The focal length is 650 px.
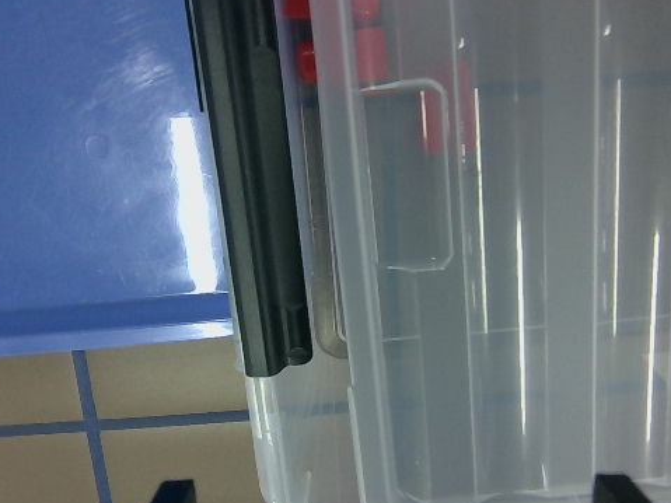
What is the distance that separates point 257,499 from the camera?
1.737 ft

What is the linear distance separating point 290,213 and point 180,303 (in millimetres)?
211

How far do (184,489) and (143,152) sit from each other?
347 mm

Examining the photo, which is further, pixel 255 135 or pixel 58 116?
pixel 58 116

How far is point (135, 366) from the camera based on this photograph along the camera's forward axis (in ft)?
1.620

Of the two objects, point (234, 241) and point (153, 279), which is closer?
point (234, 241)

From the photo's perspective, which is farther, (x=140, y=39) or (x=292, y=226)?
(x=140, y=39)

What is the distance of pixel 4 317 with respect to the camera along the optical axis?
0.473m

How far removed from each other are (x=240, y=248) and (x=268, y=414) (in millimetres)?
86

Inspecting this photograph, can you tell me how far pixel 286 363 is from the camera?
12.08 inches

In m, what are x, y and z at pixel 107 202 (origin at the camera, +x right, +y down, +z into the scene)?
(-0.160, -0.034, 0.457)

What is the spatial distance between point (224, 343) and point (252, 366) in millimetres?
193

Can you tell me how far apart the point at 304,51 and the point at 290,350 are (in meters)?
0.198

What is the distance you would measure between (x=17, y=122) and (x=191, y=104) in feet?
0.387

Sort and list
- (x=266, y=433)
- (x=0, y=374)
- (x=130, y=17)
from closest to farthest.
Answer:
(x=266, y=433)
(x=130, y=17)
(x=0, y=374)

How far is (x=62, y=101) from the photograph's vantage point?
17.23 inches

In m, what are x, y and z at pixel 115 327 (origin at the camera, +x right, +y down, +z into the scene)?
(-0.156, 0.054, 0.461)

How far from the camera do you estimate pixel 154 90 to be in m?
0.437

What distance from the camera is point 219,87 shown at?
0.270 metres

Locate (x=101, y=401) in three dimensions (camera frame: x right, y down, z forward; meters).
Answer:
(-0.180, 0.116, 0.502)

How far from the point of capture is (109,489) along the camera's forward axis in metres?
0.524

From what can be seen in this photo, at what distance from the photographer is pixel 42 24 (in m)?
0.424

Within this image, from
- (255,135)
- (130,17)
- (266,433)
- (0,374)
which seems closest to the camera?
(255,135)
